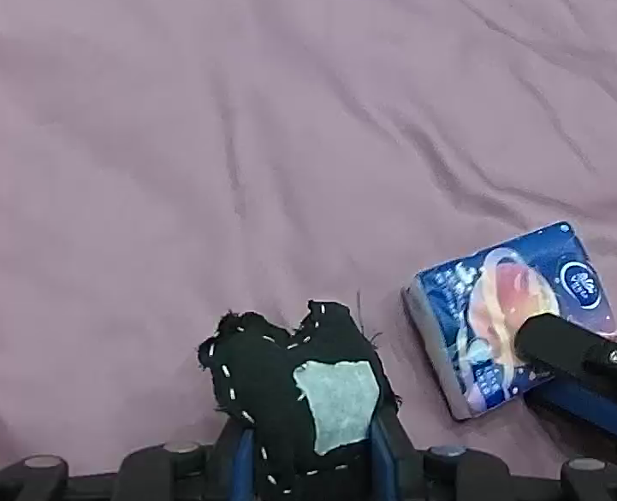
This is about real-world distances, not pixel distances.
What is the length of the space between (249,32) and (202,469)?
21.4cm

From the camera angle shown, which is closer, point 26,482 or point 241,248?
point 26,482

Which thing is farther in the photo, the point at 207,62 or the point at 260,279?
the point at 207,62

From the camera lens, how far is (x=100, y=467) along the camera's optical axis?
0.575ft

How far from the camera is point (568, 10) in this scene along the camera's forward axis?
0.344 metres

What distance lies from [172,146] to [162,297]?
6.3cm

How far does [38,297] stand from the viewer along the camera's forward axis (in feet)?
0.649

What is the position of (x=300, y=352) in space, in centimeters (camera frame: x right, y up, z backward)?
(-0.2, -2.3, -14.5)

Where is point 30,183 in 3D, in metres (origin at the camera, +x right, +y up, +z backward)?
(-0.102, 0.025, -0.219)

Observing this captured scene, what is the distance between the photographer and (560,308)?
217 millimetres

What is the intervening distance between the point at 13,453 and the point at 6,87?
0.487 feet

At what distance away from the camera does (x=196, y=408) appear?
7.51 inches

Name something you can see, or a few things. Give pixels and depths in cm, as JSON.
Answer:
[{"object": "tissue pack", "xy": [512, 321], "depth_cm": 21.1}, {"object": "pink bedsheet", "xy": [195, 85], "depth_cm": 25.4}]

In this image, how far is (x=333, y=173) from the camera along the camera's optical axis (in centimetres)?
24.8

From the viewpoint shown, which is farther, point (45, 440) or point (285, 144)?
point (285, 144)

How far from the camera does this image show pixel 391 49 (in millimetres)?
288

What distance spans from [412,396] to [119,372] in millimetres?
96

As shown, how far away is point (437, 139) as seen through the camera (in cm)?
26.8
